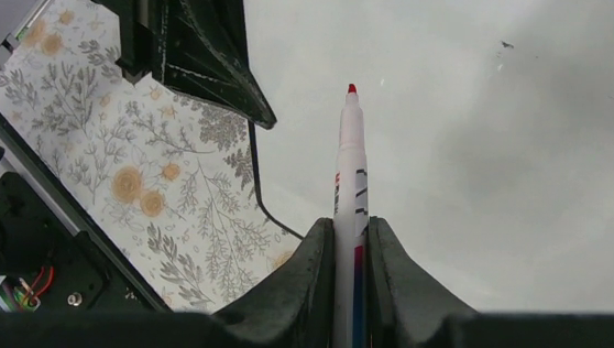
Would the point at (432, 305) be more than 11 cm from the camera in this shot? Write 1 for yes and 0 for no.
Answer: 0
What is the depth value of the point at (524, 47) (centimeters)? Just the number.
Answer: 18.8
Work out which of the point at (470, 191) and the point at (129, 44) is closer to the camera.
Answer: point at (470, 191)
